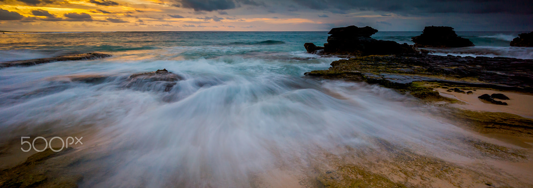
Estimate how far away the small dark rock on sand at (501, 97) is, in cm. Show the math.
Edges: (490, 95), (509, 98)
Physical size ~ 36.0 cm
Size in the image = sqrt((509 - 490)**2 + (98 - 95)**2) = 19 px
Focal length ~ 200 px
Distance from the camera = focal length * physical size / size in the image = 200 * 36.0 / 19 = 378.9 cm
